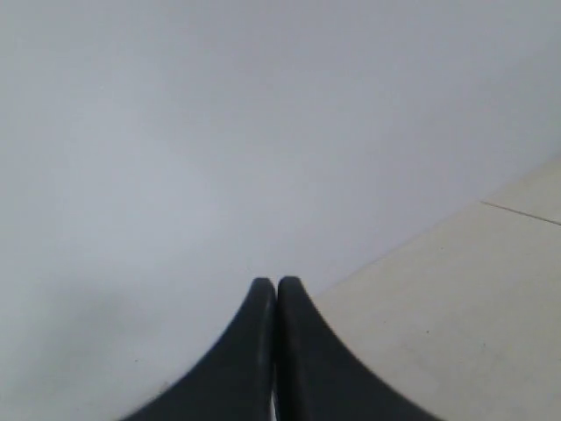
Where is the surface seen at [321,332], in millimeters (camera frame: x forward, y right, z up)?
(87, 9, -29)

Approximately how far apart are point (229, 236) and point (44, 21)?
0.392m

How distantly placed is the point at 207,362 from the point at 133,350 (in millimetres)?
681

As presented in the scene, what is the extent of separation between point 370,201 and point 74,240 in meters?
0.454

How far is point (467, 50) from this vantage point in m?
0.671

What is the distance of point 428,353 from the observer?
0.456 metres

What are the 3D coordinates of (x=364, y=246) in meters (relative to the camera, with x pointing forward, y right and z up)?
(0.705, 0.143, -0.097)

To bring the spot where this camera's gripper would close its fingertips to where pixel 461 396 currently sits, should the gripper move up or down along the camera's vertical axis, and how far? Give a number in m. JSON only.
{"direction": "down", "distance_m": 0.152}

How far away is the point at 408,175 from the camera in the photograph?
694 mm

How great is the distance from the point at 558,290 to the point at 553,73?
41.3 centimetres

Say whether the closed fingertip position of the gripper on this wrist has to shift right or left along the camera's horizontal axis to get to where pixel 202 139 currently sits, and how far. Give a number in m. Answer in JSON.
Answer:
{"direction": "left", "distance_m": 0.110}

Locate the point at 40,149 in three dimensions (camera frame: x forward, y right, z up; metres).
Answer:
(0.616, -0.332, 0.052)

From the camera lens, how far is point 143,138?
0.631m

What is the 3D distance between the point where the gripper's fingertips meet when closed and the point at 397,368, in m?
0.394

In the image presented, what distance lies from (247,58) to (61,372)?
55.6 cm

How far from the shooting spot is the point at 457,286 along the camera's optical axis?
1.746ft

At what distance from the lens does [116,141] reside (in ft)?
2.056

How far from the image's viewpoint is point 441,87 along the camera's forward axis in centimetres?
67.6

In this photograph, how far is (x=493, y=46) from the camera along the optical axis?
0.676 meters

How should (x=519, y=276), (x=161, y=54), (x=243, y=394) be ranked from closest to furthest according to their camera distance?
(x=243, y=394) → (x=519, y=276) → (x=161, y=54)

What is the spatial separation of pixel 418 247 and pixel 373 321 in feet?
0.544

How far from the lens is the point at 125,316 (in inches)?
26.49

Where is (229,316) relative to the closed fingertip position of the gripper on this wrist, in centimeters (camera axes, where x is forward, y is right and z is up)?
(57.4, -7.5, -17.3)

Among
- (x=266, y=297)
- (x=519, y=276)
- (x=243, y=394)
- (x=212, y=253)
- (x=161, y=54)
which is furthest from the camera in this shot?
(x=212, y=253)

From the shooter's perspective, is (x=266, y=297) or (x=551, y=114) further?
(x=551, y=114)

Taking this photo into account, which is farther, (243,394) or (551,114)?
(551,114)

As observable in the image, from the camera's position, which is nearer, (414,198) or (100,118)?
(100,118)
